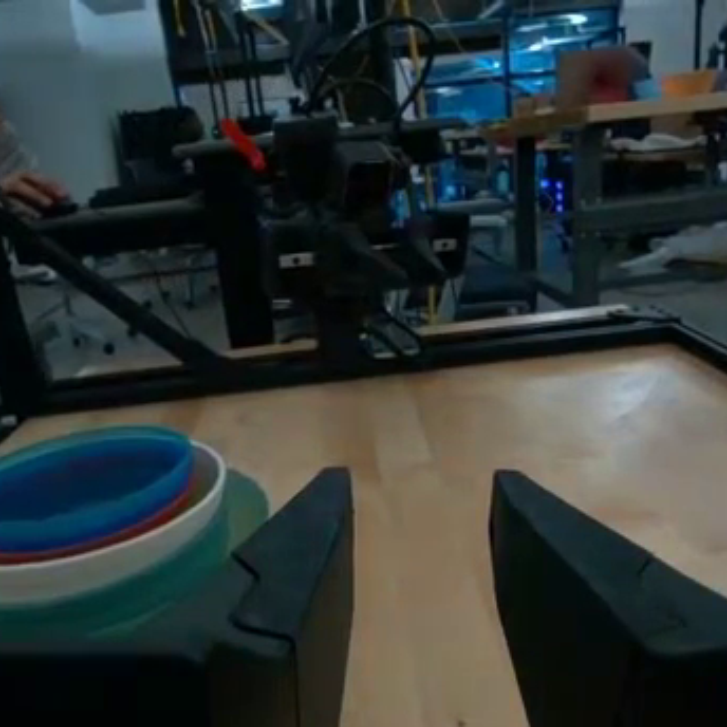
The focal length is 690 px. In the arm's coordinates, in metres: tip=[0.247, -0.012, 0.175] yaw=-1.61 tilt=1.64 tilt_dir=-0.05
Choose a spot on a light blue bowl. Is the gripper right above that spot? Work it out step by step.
Light blue bowl: pixel (70, 485)
Going straight down, the gripper lands: below the picture
Gap right in the picture ≈ -0.171 m
Gap up in the picture ≈ 0.244 m
Picture right, in the arm's axes = (cos(yaw), sin(yaw)) = (cos(-1.61), sin(-1.61)) = (-0.039, -0.999)
Picture up, in the arm's axes = (-sin(yaw), cos(yaw)) = (0.999, -0.039)
Move = gap right × picture right + gap up × picture up = -0.171 × (-0.039, -0.999) + 0.244 × (0.999, -0.039) = (0.250, 0.161) m
New position = tip + move = (0.247, -0.012) + (0.250, 0.161) = (0.497, 0.149) m
Length of the move = √(0.250² + 0.161²) = 0.297 m
Lined up (within 0.02 m)? 0.297 ≥ 0.02, so no
